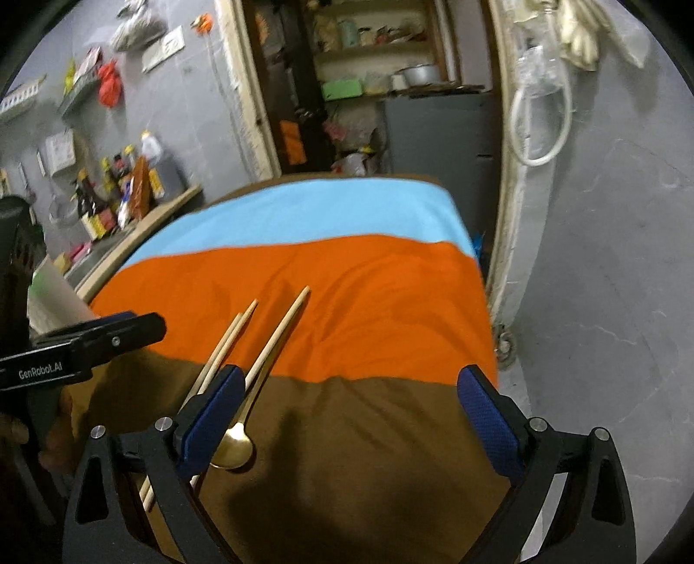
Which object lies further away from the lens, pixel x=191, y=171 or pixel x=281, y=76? pixel x=281, y=76
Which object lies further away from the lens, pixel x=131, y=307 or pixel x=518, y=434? pixel x=131, y=307
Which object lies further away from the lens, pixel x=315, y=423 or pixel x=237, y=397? pixel x=315, y=423
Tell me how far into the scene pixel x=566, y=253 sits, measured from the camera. 0.539 metres
